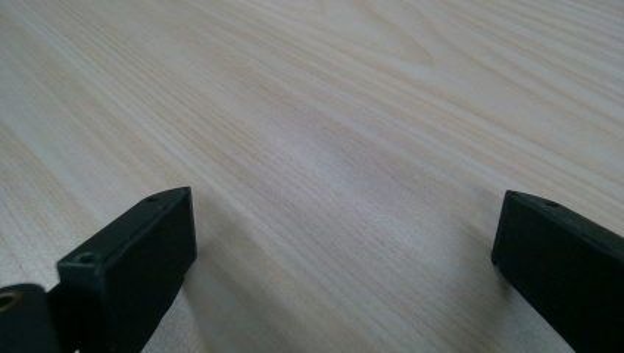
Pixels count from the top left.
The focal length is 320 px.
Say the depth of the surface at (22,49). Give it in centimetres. 14.3 centimetres
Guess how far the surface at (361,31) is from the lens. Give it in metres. 0.145 metres
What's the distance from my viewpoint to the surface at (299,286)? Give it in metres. 0.097 metres
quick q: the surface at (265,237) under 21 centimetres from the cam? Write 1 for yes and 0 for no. 1
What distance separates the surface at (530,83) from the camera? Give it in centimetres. 13.1 centimetres
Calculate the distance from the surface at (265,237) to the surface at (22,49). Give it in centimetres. 14.4 centimetres
